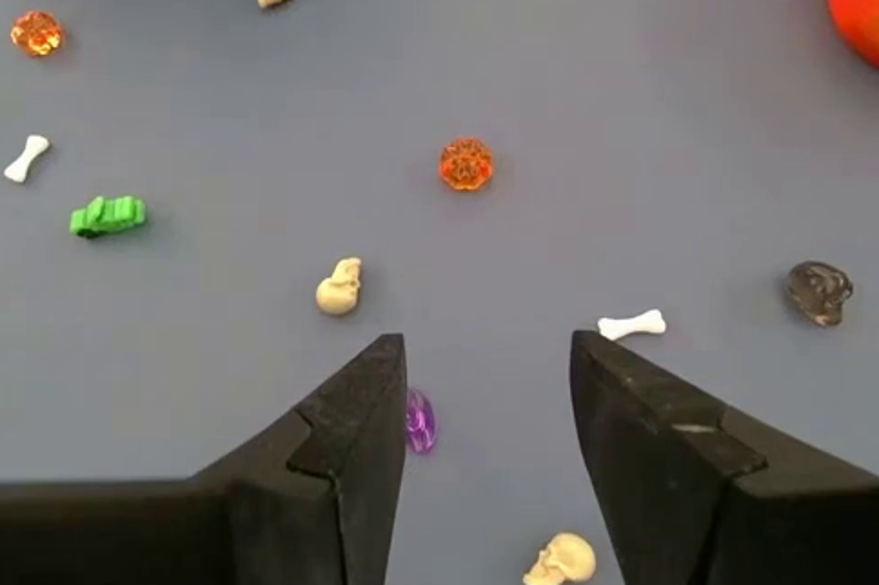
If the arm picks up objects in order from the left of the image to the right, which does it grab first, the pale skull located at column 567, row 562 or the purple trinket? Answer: The purple trinket
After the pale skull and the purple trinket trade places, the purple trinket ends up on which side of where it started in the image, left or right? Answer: Right
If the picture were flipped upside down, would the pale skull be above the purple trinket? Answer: Yes
